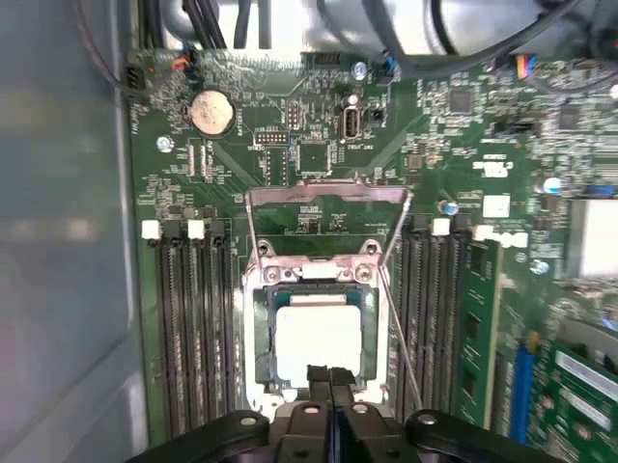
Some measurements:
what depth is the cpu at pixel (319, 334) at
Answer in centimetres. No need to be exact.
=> 20 centimetres.
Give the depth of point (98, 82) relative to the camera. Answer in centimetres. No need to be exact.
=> 16 centimetres.
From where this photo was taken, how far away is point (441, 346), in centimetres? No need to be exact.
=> 21 centimetres.
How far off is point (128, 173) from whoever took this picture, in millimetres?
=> 186 millimetres.
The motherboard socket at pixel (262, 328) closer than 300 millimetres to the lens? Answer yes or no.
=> Yes.
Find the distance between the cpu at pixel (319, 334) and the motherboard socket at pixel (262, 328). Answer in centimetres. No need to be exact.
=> 3 centimetres.
